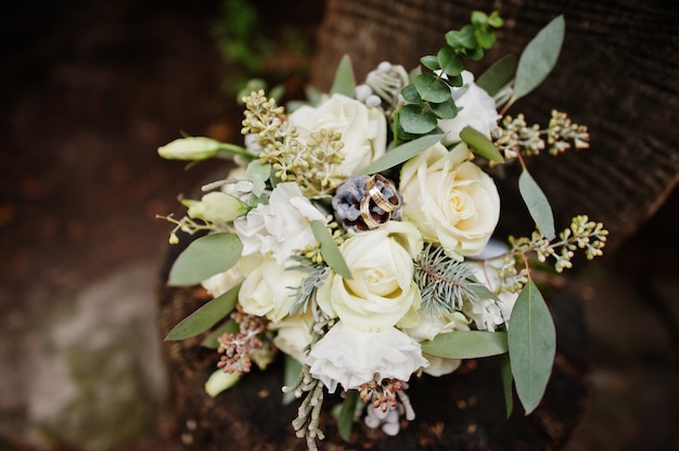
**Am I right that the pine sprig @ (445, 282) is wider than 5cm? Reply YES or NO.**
NO

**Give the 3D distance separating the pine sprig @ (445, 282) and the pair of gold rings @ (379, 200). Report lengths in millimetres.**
60mm

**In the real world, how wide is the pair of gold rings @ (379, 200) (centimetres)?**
2.1cm

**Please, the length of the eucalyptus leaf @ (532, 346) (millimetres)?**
72mm

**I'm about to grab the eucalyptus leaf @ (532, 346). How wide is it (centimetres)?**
2.6cm

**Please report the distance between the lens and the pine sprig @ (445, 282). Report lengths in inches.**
13.7in

